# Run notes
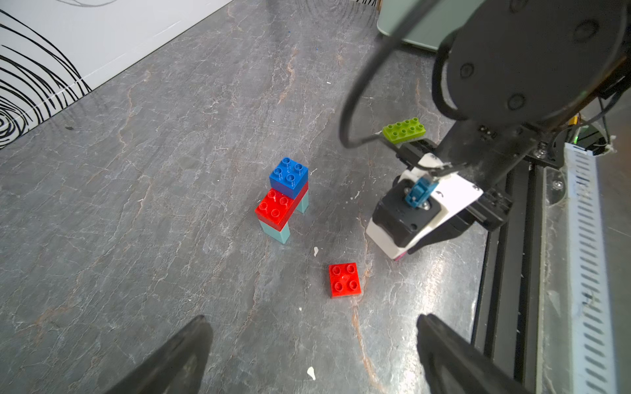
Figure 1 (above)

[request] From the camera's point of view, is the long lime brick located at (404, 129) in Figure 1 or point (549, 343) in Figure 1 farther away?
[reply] the long lime brick located at (404, 129) in Figure 1
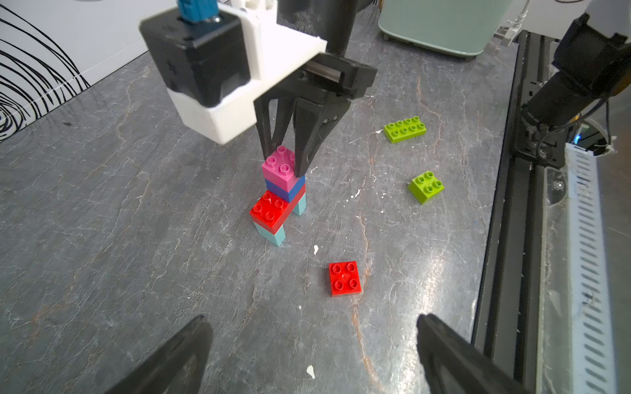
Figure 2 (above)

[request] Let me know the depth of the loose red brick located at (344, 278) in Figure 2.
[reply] roughly 24.3 centimeters
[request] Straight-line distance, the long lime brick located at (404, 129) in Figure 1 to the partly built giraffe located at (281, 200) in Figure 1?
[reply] roughly 25.1 centimeters
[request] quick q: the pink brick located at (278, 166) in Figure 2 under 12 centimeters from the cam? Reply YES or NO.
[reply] NO
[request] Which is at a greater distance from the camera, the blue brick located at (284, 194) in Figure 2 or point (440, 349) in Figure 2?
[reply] the blue brick located at (284, 194) in Figure 2
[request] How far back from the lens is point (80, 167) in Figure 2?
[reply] roughly 32.9 centimeters
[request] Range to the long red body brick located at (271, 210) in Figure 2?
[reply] roughly 23.6 centimeters
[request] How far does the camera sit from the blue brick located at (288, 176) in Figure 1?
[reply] roughly 23.3 centimeters
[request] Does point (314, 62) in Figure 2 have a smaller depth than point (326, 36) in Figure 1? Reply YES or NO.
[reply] YES
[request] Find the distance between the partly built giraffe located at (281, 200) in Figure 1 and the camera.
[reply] roughly 24.2 centimeters
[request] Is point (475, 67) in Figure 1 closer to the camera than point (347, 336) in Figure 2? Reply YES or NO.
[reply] YES
